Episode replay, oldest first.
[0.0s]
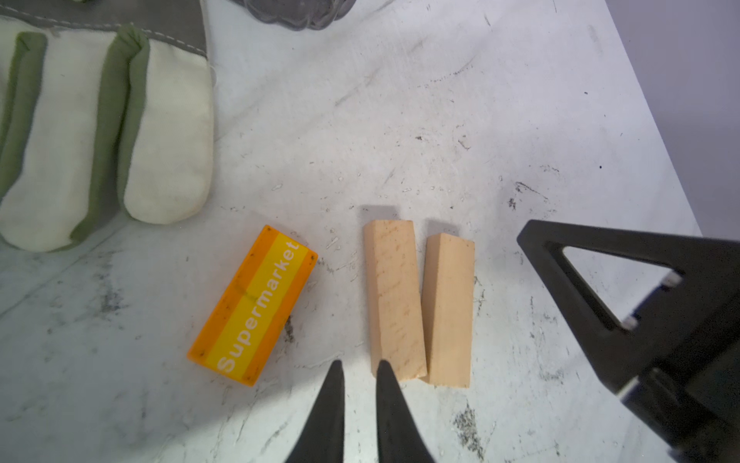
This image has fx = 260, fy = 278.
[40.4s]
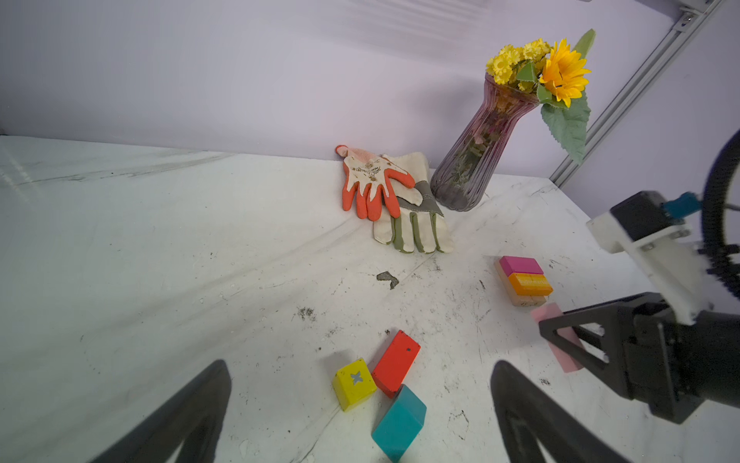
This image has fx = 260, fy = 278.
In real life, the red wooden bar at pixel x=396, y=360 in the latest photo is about 61 mm long.
